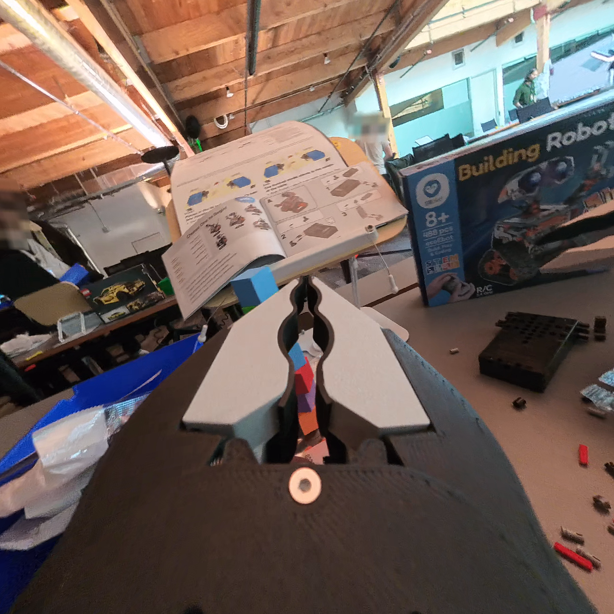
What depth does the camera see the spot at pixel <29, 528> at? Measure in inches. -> Around 9 in.
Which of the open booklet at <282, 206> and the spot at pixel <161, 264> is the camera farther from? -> The spot at pixel <161, 264>.
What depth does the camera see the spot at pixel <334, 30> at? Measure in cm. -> Around 469 cm.
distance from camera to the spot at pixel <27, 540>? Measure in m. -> Around 0.22 m.
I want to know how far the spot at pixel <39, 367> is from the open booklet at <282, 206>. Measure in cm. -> Around 228 cm.
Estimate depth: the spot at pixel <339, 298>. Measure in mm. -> Around 113 mm.
